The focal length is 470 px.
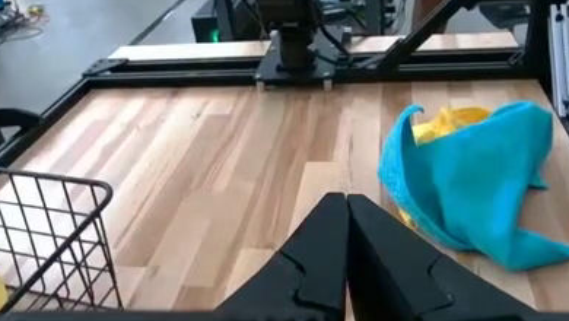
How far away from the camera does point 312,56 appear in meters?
0.744

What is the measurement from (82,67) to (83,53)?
24.9 cm

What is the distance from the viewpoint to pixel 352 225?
0.287ft

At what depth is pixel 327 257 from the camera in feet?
0.239

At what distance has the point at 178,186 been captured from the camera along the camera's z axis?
0.579m

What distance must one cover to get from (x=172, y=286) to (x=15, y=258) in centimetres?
18.3

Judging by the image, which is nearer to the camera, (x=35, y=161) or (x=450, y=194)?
(x=450, y=194)

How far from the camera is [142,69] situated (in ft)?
2.805

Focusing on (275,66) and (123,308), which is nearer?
(123,308)

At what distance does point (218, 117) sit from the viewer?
0.700m

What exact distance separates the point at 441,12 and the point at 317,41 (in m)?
0.213

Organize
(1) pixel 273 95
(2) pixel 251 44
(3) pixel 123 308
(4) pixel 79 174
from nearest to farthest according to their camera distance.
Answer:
1. (3) pixel 123 308
2. (4) pixel 79 174
3. (1) pixel 273 95
4. (2) pixel 251 44

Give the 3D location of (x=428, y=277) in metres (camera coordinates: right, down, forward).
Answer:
(0.020, 0.016, 0.066)

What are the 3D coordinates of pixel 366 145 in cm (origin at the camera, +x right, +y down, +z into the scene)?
(10.5, -2.0, 59.6)

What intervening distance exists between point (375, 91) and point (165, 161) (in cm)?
32.2

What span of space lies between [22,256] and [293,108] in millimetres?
383

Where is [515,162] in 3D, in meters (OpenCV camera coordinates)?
(0.234, 0.002, 0.464)

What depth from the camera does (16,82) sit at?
3133mm

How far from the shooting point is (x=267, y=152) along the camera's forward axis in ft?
2.012

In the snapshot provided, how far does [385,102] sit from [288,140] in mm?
159

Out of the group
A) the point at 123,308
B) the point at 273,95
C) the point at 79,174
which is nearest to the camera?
the point at 123,308

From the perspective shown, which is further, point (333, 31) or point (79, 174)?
point (333, 31)

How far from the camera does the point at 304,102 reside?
27.77 inches
